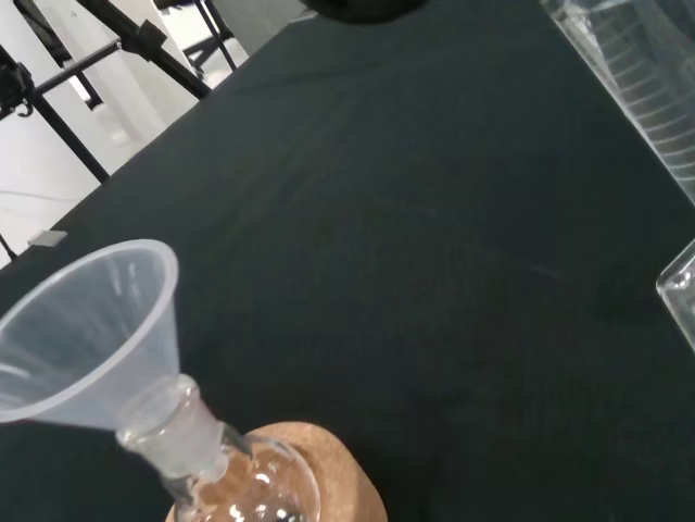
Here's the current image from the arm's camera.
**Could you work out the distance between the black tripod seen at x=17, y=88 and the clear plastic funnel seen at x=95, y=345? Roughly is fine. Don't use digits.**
sixty-eight centimetres

